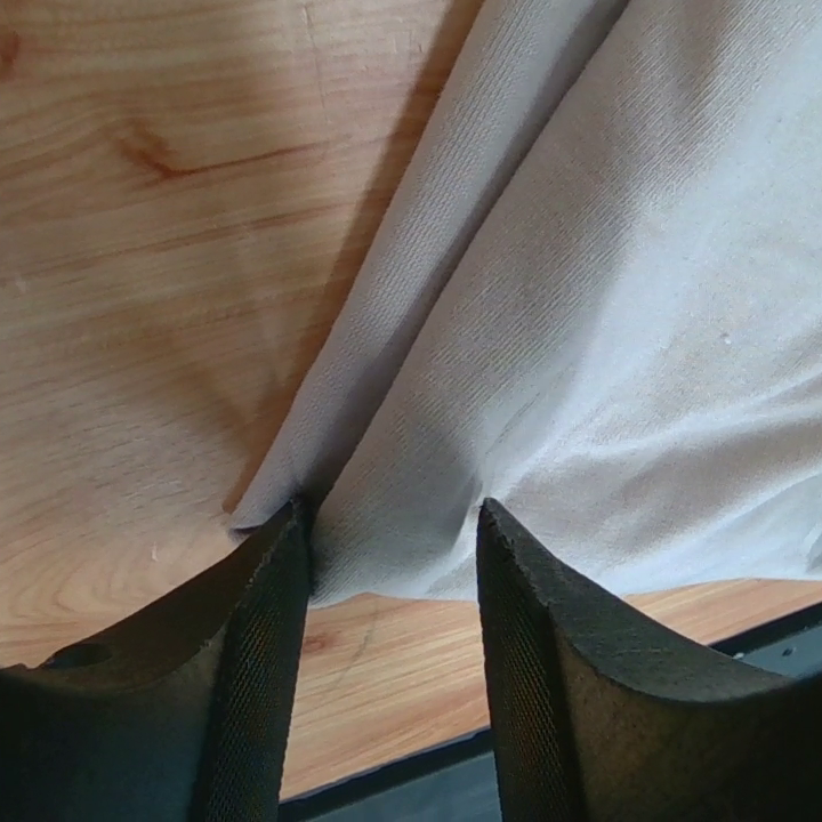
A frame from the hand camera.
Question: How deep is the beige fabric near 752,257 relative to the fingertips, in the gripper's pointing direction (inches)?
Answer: 1.4

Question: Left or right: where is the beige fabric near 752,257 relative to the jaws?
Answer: right

